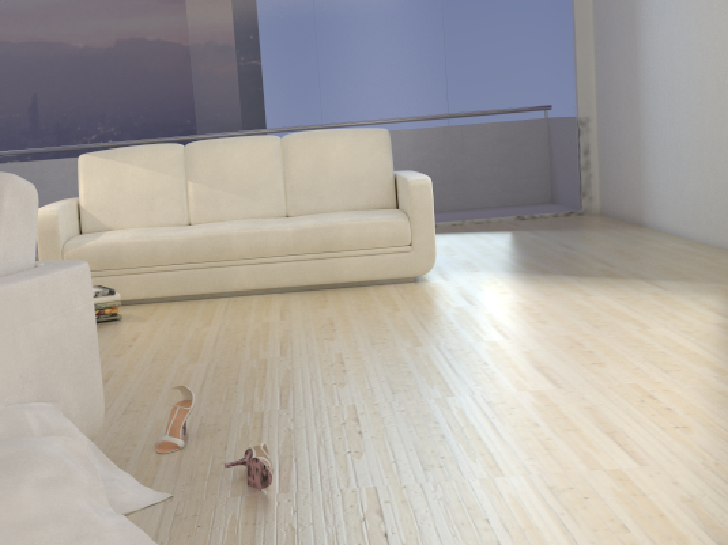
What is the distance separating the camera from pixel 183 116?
15.9 meters

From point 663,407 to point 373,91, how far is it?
20.8 feet

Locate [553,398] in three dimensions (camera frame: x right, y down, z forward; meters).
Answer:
(0.58, 0.39, 3.79)

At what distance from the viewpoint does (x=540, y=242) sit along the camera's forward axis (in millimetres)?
8118

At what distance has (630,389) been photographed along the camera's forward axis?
12.6 ft

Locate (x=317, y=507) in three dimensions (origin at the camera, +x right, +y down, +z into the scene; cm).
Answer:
(-11, 56, 286)

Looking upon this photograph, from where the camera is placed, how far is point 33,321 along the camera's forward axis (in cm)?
299

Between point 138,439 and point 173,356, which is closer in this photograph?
point 138,439

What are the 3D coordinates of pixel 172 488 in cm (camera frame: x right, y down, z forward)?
(-50, 56, 308)

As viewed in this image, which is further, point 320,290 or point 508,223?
point 508,223

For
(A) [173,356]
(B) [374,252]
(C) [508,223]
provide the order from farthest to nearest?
(C) [508,223], (B) [374,252], (A) [173,356]

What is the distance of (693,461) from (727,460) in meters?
0.08

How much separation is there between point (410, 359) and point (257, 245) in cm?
216

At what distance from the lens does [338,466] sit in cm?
319

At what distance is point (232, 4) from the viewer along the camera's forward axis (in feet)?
31.1

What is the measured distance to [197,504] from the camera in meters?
2.93

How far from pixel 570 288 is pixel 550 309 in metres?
0.59

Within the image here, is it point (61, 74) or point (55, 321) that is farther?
point (61, 74)

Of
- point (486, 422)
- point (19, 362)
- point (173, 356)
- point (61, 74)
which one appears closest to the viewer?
point (19, 362)

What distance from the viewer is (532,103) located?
972cm

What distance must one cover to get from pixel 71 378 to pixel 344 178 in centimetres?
407

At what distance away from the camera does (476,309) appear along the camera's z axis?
5599mm

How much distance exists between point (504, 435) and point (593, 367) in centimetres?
90
